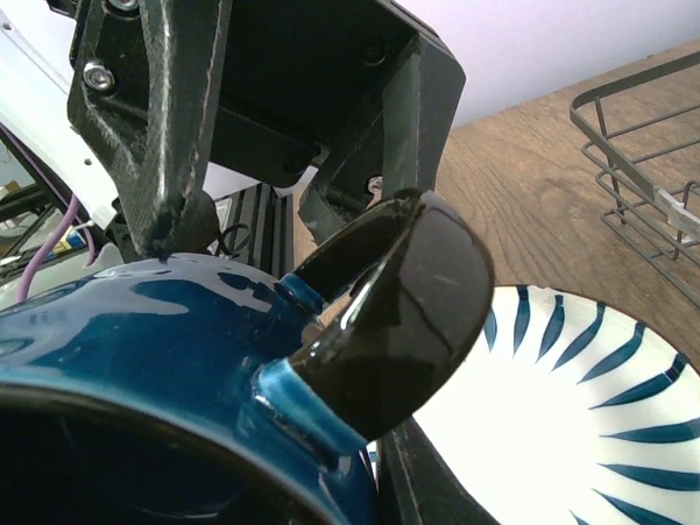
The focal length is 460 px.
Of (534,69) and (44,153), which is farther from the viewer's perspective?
(534,69)

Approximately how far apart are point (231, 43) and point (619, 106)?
55.2 centimetres

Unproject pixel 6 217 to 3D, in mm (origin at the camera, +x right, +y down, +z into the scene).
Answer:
(-863, -114, 1125)

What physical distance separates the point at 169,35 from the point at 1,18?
1.229 ft

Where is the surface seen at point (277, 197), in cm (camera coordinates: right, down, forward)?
(-10.9, -9.8, 68.5)

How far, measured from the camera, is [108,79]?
0.364 feet

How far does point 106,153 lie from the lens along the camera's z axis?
0.106 metres

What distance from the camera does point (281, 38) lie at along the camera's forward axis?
0.125m

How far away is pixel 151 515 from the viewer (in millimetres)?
99

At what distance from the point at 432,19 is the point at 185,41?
2.047 feet

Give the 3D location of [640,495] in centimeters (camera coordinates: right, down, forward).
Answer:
(12.4, 10.0, 19.3)

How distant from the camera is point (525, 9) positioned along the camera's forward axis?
0.623 metres

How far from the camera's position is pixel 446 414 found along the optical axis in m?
0.262

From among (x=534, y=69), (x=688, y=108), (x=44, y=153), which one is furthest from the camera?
(x=534, y=69)

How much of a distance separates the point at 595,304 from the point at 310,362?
0.862ft

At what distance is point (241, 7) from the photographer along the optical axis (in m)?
0.117

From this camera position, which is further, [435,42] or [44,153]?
[44,153]

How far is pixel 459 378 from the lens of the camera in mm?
276

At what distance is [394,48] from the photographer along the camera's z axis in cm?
13.0

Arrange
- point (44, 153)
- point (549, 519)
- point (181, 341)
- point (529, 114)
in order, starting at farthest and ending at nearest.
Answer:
1. point (529, 114)
2. point (44, 153)
3. point (549, 519)
4. point (181, 341)

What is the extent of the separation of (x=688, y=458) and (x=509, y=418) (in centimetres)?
7.9

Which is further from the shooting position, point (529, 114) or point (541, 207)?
point (529, 114)

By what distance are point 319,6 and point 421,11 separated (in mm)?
567
